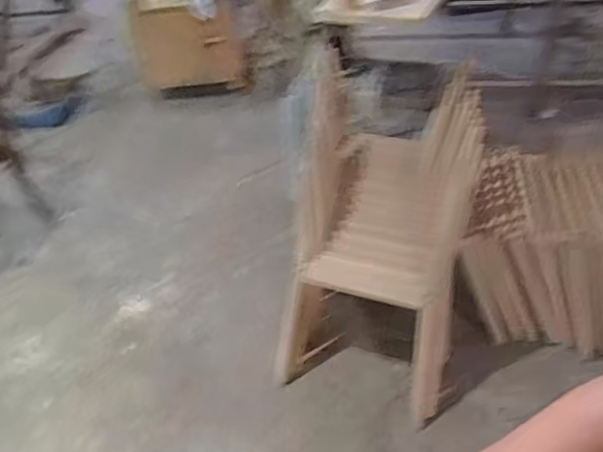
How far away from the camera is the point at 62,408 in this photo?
167.5 centimetres

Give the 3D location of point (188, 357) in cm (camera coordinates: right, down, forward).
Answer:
(-35.3, 41.2, 171.2)

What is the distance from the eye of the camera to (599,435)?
0.235 m

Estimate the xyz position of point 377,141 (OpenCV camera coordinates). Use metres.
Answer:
(0.251, -0.282, 1.813)

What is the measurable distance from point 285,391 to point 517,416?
0.639 meters

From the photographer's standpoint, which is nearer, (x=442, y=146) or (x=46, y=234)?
(x=442, y=146)

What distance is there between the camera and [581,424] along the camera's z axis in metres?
0.241

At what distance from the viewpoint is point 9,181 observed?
2.373 metres

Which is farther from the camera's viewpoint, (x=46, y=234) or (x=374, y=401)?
(x=46, y=234)

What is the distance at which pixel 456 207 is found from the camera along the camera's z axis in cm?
149.5

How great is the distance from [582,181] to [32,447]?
175.0 centimetres

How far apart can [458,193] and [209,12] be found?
1.836 metres

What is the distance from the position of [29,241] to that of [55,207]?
252mm

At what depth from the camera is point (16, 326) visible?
1.813m

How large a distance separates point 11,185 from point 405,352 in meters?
1.803

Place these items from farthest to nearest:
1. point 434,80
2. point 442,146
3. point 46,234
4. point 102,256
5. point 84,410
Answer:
point 46,234 > point 102,256 > point 434,80 > point 84,410 > point 442,146

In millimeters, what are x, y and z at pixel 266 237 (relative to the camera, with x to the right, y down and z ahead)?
(-135, 43, 2120)

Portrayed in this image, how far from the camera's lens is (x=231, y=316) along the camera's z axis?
5.664ft

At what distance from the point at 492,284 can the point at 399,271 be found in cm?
28.0

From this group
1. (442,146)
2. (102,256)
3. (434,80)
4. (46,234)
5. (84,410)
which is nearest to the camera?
(442,146)

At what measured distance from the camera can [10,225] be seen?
2.259m

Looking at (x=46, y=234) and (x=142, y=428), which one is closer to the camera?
(x=142, y=428)

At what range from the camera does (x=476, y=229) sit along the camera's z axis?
1477 millimetres
